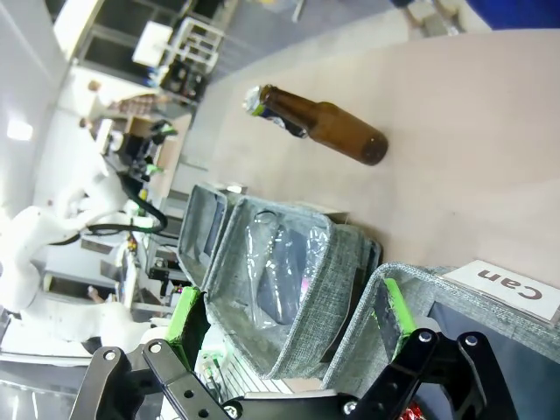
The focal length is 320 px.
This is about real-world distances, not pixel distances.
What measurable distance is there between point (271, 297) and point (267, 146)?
34.8 cm

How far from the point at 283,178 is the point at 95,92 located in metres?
5.075

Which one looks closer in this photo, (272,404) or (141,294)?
(272,404)

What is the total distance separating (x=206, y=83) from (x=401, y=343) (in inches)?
202.96

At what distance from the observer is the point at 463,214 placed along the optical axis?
1.040 ft

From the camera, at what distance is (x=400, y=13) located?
1560mm

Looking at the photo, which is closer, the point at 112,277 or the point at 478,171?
the point at 478,171

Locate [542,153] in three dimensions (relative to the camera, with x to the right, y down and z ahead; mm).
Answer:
(269, -64, 244)

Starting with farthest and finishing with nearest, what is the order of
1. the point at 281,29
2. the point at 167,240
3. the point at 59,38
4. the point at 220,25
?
the point at 220,25 → the point at 59,38 → the point at 281,29 → the point at 167,240

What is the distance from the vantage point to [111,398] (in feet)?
0.256

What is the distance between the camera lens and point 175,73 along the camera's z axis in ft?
14.291

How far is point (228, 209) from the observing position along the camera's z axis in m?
0.655

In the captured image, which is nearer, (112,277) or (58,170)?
(112,277)

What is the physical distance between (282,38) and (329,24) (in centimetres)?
77.8

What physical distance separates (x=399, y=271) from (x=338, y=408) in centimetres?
24.1

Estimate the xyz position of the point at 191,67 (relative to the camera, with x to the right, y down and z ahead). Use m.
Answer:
(-1.400, -2.320, 4.480)

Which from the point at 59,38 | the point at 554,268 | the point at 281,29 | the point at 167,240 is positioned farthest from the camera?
the point at 59,38

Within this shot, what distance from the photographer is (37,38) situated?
109.62 inches

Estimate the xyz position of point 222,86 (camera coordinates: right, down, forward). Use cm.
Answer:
(-78.2, -175.0, 400.1)

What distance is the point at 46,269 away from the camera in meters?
3.659

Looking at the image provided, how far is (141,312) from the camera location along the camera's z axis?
2.166 metres

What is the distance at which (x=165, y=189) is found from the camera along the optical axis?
7.137 ft

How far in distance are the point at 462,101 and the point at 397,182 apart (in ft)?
0.461
